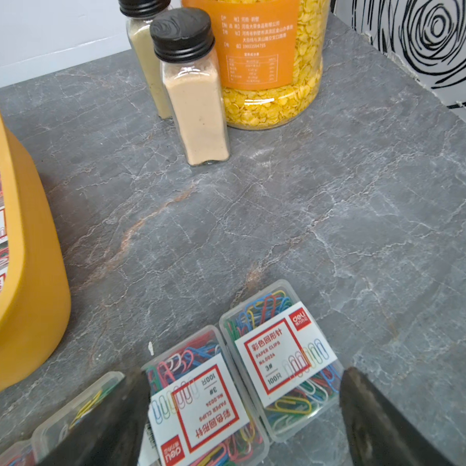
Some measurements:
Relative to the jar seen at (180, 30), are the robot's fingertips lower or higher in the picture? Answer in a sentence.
In the picture, the robot's fingertips appear lower than the jar seen at (180, 30).

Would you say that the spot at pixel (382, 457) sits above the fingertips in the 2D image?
No.

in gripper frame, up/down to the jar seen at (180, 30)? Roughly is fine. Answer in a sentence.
Go 12 centimetres up.

